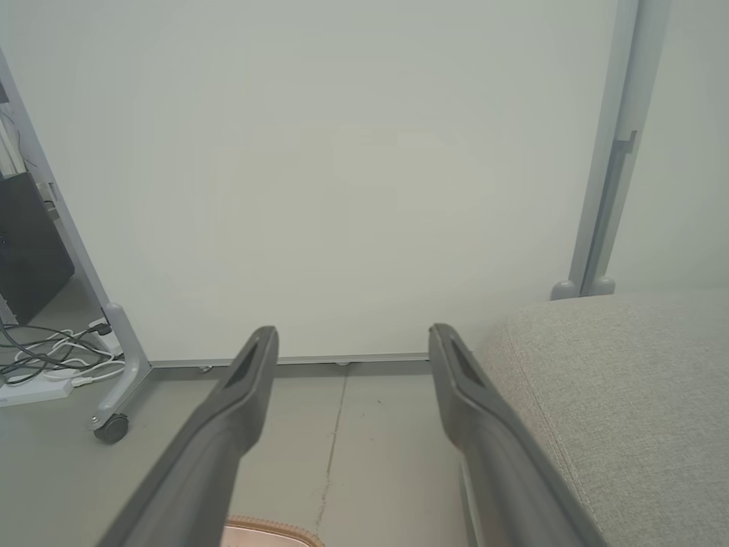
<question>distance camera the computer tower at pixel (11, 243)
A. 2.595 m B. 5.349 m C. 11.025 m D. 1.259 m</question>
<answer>D</answer>
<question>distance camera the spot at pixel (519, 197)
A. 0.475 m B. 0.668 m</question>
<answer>B</answer>
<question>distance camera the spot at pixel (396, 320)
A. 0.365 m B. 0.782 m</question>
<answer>B</answer>
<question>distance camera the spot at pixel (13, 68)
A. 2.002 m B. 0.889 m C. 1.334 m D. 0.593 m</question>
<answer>D</answer>
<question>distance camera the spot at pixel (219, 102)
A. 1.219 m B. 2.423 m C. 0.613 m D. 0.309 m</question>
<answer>C</answer>
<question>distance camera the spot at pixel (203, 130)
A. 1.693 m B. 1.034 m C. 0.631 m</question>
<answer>C</answer>
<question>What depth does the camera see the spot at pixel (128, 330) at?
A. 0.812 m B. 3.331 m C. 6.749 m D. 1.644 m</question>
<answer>A</answer>
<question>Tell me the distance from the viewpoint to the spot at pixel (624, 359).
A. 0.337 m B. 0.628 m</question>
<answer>A</answer>
